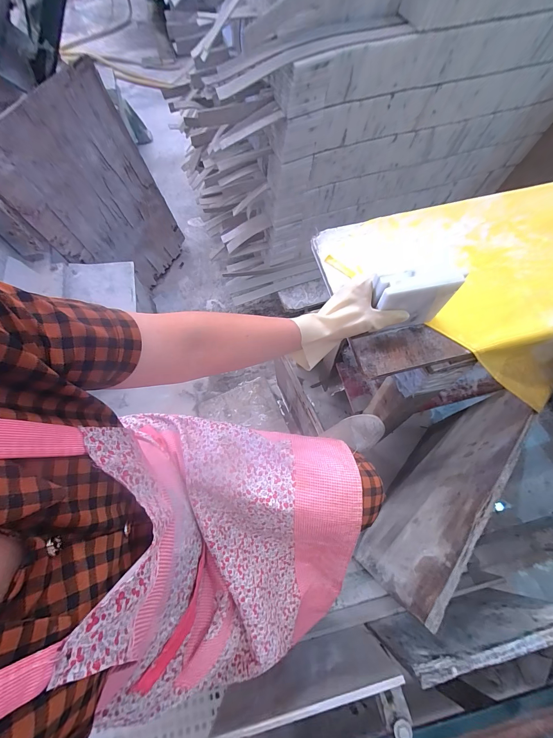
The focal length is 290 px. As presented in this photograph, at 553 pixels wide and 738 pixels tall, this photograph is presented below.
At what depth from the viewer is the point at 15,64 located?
843 mm

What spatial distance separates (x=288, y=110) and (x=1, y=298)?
86.7 centimetres

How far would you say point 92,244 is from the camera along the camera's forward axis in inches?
45.80

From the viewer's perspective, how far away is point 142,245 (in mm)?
1376

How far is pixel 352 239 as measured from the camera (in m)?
0.54

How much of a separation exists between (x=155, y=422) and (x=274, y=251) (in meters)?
0.89

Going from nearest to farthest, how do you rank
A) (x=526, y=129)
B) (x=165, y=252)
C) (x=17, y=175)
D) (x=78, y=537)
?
(x=78, y=537) < (x=17, y=175) < (x=526, y=129) < (x=165, y=252)

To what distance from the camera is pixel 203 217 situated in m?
1.39

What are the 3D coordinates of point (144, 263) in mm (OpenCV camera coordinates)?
(-646, -516, 1422)

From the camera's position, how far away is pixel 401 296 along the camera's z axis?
375 mm

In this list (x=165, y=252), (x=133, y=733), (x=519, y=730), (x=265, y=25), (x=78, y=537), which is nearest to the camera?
(x=78, y=537)

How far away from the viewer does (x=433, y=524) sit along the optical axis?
2.028ft

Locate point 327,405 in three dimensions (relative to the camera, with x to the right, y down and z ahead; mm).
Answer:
(217, 154, 1226)

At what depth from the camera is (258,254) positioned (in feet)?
4.09

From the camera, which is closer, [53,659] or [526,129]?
[53,659]

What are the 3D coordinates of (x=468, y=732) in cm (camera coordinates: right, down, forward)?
(31.7, 60.1, 48.0)

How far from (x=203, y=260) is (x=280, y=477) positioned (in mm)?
1457

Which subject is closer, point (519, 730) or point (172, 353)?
point (172, 353)

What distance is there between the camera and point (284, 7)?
0.63m

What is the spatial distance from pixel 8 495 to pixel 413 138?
49.49 inches

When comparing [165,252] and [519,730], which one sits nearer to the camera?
[519,730]

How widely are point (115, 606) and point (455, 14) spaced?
1.25 m

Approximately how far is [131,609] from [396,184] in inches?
51.57
